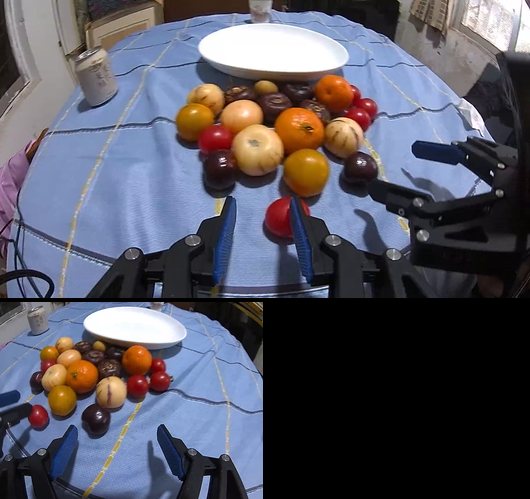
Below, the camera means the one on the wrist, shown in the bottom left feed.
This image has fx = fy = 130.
Input: Jaw opening for the dark plum @ <96, 419> (cm)?
Output: ~2.9 cm
